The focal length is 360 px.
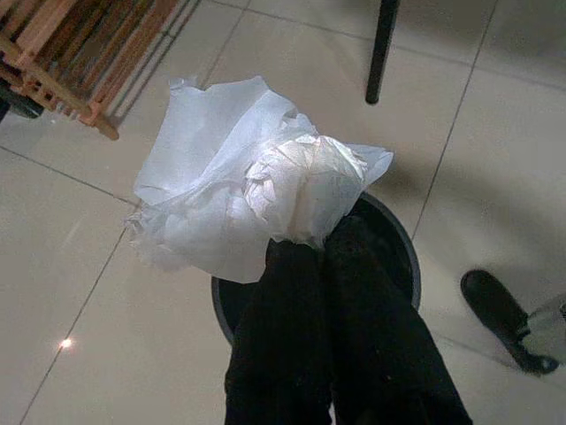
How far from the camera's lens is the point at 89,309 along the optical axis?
0.704 m

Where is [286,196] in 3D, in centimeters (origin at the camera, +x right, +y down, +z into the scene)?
(0.0, -0.4, 8.8)

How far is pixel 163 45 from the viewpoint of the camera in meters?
0.844

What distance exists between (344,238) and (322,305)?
0.019m

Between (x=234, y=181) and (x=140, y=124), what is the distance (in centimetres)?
78.3

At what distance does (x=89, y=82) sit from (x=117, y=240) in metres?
0.342

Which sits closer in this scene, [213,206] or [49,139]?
[213,206]

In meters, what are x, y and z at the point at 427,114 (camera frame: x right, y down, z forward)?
(0.290, -0.195, 0.722)

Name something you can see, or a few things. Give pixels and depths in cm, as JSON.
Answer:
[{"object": "crumpled white tissue", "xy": [265, 186], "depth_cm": 9.2}]

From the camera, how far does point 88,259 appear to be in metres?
0.733

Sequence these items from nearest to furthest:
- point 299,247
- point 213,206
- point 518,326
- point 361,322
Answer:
point 361,322 → point 299,247 → point 213,206 → point 518,326

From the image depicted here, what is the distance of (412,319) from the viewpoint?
62 mm

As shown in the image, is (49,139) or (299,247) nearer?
(299,247)

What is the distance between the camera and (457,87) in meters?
0.733

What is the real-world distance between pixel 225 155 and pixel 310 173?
0.029 meters

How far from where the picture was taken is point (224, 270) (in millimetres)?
116

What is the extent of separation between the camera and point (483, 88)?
2.397 ft

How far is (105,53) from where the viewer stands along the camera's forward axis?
0.766 m
